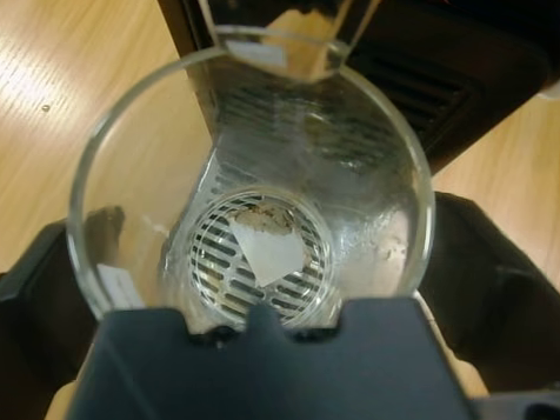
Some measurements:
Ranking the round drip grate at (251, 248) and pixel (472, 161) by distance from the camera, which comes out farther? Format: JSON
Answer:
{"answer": "pixel (472, 161)"}
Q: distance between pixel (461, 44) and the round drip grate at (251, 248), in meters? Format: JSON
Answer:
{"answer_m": 0.101}
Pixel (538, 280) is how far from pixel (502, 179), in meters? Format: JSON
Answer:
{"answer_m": 0.141}
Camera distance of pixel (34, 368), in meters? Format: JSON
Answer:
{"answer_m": 0.073}
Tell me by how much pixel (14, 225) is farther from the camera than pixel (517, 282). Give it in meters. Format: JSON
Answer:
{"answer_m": 0.097}
